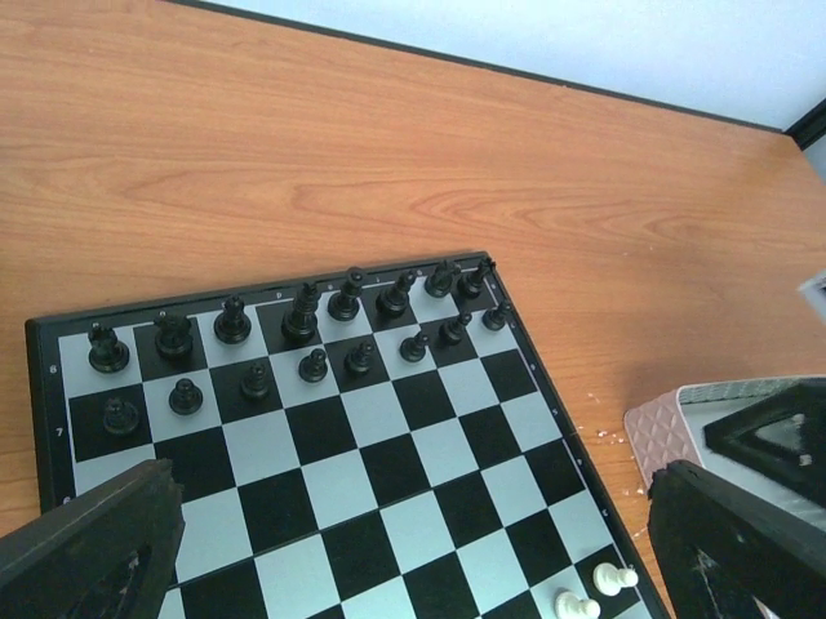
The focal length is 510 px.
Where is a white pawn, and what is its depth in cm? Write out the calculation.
Pixel: (612, 579)
Endpoints: (594, 579), (638, 579)
Apparent size = 638 - 594 = 44 px
Real size ≈ 2.2 cm
Distance = focal length * real size / apparent size = 510 * 2.2 / 44 = 25.5 cm
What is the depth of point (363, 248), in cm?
35.3
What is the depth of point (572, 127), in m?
0.521
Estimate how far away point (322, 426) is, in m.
0.267
